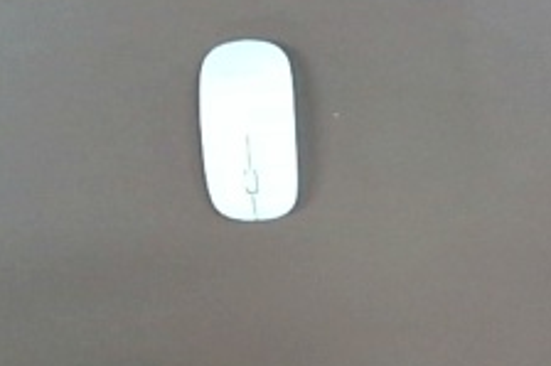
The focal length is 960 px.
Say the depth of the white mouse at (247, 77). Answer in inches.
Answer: 23.3 inches, roughly.
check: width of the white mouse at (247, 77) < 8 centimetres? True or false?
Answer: true
